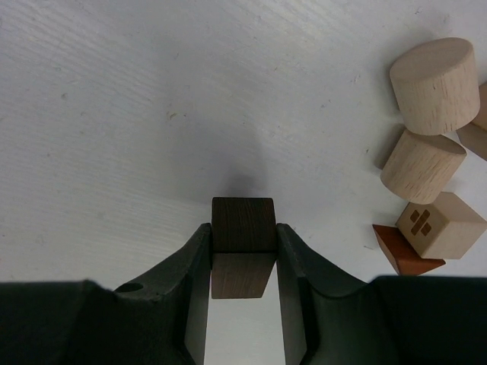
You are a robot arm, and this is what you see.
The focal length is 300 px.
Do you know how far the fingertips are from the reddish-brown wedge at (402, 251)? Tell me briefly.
The reddish-brown wedge at (402, 251) lies roughly 0.100 meters from the fingertips.
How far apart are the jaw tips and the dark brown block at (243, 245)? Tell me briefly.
The dark brown block at (243, 245) lies roughly 0.023 meters from the fingertips.
